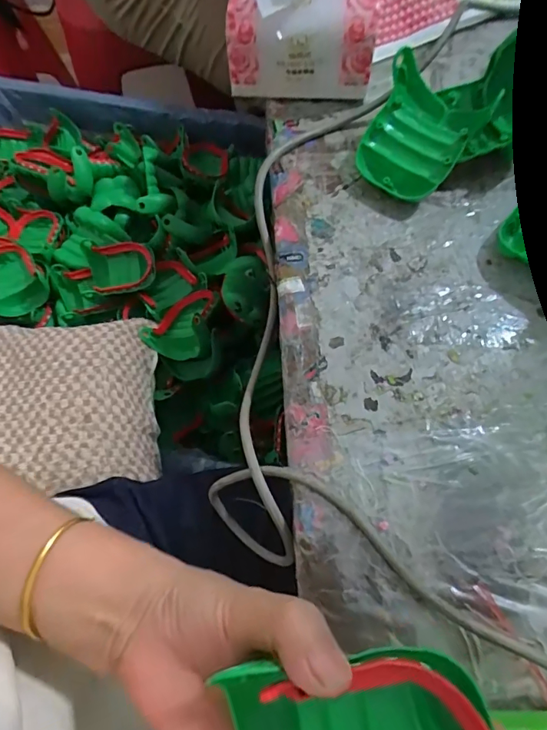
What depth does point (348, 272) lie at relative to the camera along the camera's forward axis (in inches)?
14.59

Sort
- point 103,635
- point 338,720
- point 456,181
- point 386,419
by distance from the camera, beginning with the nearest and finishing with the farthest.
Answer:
point 338,720 < point 103,635 < point 386,419 < point 456,181

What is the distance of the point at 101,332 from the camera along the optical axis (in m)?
0.543

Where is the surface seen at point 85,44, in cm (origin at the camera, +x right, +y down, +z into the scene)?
(-37.9, -64.6, 93.4)

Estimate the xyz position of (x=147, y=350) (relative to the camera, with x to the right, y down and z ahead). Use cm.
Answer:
(-15.8, -1.8, 57.8)

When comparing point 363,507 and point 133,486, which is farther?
point 133,486

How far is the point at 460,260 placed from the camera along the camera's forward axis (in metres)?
0.373

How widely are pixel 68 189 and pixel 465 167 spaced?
0.589 m

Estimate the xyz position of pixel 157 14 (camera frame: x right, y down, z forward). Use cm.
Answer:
(-16.1, -48.5, 64.2)

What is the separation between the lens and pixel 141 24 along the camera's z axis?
66.1cm

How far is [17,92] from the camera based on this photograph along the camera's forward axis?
2.604ft

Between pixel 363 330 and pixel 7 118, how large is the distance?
82.1 centimetres

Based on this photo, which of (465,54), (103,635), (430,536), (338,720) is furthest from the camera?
(465,54)

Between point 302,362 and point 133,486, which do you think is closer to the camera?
point 302,362

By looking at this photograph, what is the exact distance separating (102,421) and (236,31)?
1.262 ft

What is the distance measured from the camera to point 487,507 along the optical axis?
0.305 metres

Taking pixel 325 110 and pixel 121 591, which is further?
pixel 325 110

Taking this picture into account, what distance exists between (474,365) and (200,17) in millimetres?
587

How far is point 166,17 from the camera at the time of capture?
0.641m

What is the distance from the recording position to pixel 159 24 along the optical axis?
25.76 inches

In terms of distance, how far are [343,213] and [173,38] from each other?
0.480 m

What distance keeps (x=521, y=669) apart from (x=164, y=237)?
59.8 cm

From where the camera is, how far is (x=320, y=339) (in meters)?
0.352
